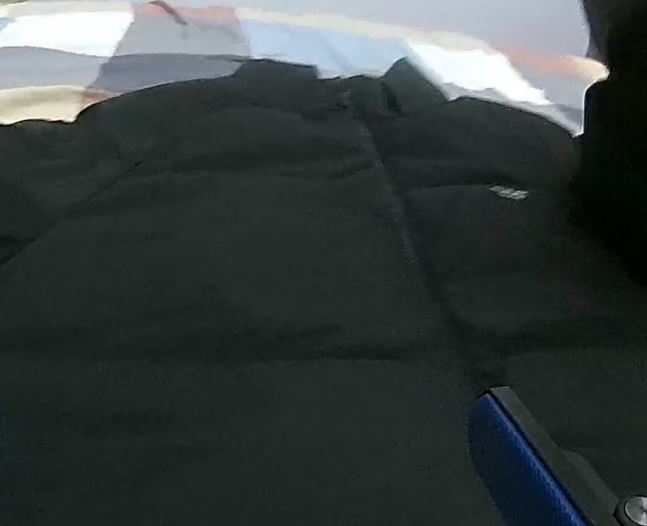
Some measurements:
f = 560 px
Q1. Which is closer: point [42, 517], point [206, 292]?
A1. point [42, 517]

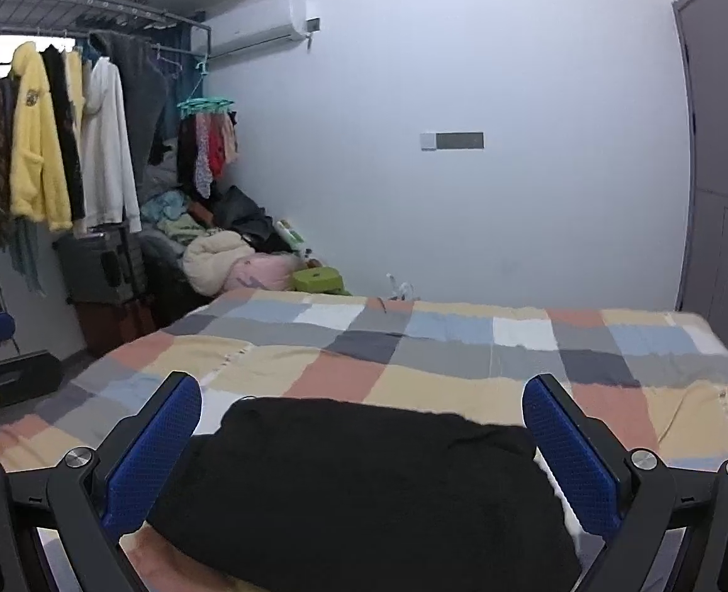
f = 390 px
Q2. Which is closer: point [125, 98], the black clothes located at [361, 510]?
A2. the black clothes located at [361, 510]

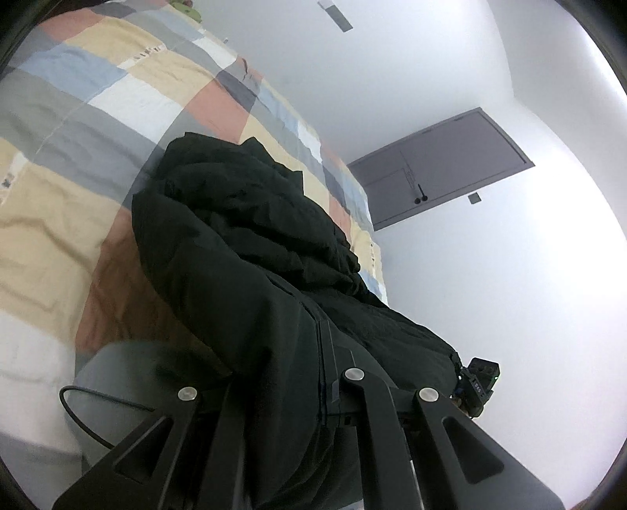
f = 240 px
Q3. Which is closer: point [407, 143], point [221, 67]?
A3. point [221, 67]

